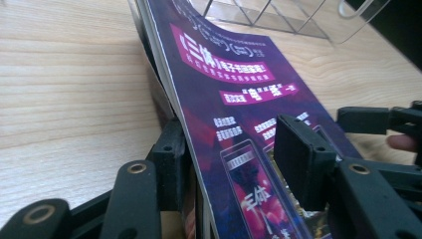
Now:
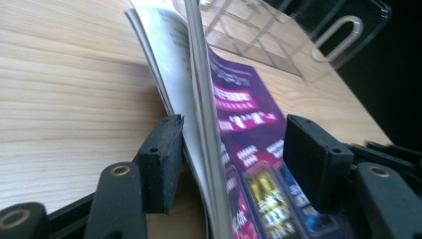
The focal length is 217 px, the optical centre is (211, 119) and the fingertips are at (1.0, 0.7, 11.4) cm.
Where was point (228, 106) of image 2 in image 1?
[240, 78]
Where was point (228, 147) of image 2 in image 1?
[242, 121]
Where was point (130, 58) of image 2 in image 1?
[131, 48]
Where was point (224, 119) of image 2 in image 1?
[236, 93]
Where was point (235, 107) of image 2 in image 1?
[249, 79]
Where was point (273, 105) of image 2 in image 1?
[293, 75]
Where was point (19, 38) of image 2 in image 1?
[18, 44]
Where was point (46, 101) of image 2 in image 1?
[48, 102]
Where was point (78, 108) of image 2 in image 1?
[79, 105]
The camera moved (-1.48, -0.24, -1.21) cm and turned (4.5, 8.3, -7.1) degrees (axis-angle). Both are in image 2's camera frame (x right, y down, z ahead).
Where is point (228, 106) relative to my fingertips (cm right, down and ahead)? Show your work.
Match in image 1: (240, 78)
Lens distortion: small
Without the rotation = (240, 78) rotated by (-4.5, -8.3, 7.1) degrees = (212, 98)
Shift in x = 212 - 228 = -16 px
Pixels from centre = 212 - 211 = 1 px
Depth = (focal length * move right - pixels from centre * move ahead) / shift = (217 * (-1.48) - 1 * (-1.21)) / (-16) = (-321.16 - (-1.21)) / (-16) = -319.95 / (-16) = 20.0 cm
Right of the camera = (x - centre x) * depth / focal length = (228 - 211) * 20.0 / 217 = 1.6 cm
Down from the camera = (y - centre y) * depth / focal length = (106 - 119) * 20.0 / 217 = -1.2 cm
From the fingertips = (right, down, depth) - fingertips = (1.6, -1.2, 20.0) - (1.0, 0.7, 11.4) = (0.6, -1.9, 8.6) cm
Between the fingers? no
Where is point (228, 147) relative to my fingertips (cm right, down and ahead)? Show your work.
Match in image 1: (242, 121)
Lens distortion: small
Without the rotation = (242, 121) rotated by (-4.5, -8.3, 7.1) degrees = (209, 140)
Shift in x = 209 - 228 = -19 px
Pixels from centre = 209 - 211 = -2 px
Depth = (focal length * move right - pixels from centre * move ahead) / shift = (217 * (-1.48) - (-2) * (-1.21)) / (-19) = (-321.16 - 2.42) / (-19) = -323.58 / (-19) = 17.0 cm
Right of the camera = (x - centre x) * depth / focal length = (228 - 211) * 17.0 / 217 = 1.3 cm
Down from the camera = (y - centre y) * depth / focal length = (147 - 119) * 17.0 / 217 = 2.2 cm
From the fingertips = (right, down, depth) - fingertips = (1.3, 2.2, 17.0) - (1.0, 0.7, 11.4) = (0.3, 1.5, 5.6) cm
Between the fingers? no
